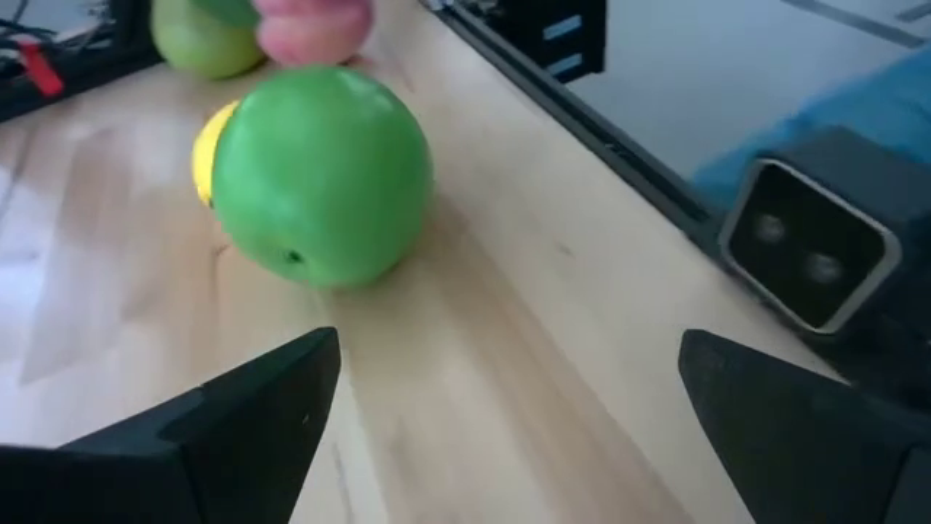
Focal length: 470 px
planar TCP move to the green ball seen at column 322, row 178 - left: 2.3 inches, then up: 1.2 inches
lens-to-green ball seen at column 322, row 178 distance - 6.0 inches
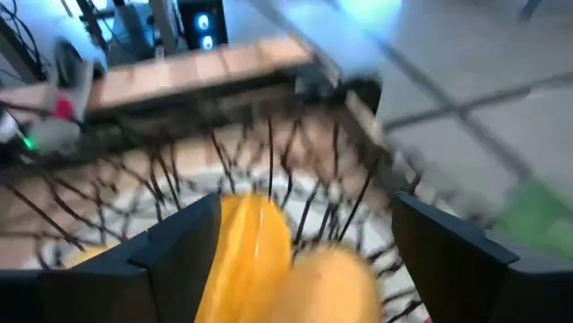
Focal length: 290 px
lens-to-basket seen at column 295, row 152 distance - 12.3 inches
